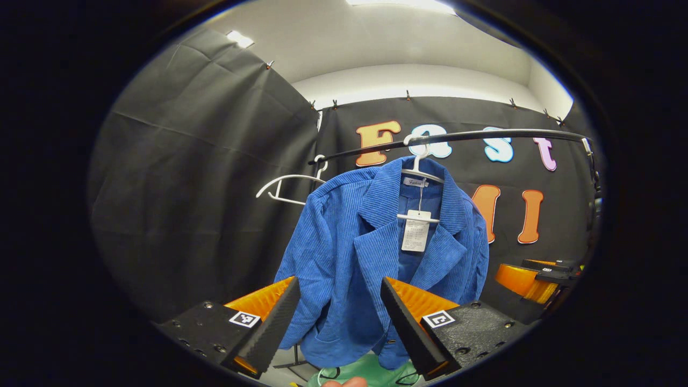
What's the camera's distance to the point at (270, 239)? The depth is 77.9 centimeters.
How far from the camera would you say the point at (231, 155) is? The point at (231, 155) sits about 56.5 centimeters away.
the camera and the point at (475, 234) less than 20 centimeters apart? No
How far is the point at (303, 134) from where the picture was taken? I'd estimate 97.2 centimeters.
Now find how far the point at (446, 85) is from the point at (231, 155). Around 188.3 centimeters, point to point.
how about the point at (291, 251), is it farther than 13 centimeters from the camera Yes
